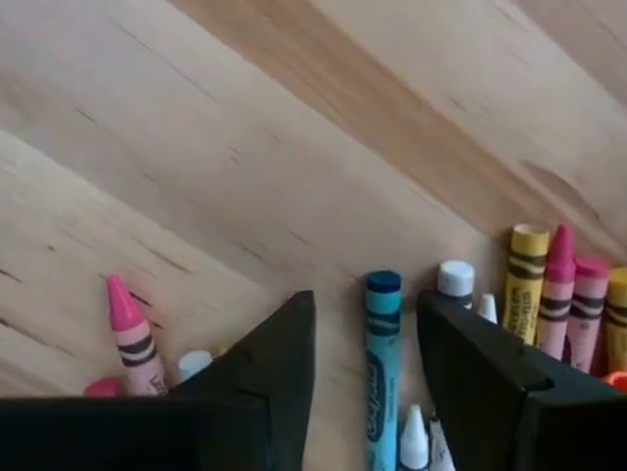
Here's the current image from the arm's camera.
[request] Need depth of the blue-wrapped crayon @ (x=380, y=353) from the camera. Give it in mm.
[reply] 110mm.
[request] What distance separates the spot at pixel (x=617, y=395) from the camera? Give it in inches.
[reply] 2.2in.
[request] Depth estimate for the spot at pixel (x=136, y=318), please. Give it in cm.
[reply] 10.6cm.
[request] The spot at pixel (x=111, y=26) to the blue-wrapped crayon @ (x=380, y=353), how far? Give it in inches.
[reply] 3.9in.
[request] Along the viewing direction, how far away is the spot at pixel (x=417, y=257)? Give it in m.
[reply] 0.109m.
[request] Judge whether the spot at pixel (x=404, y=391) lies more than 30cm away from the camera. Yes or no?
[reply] No.
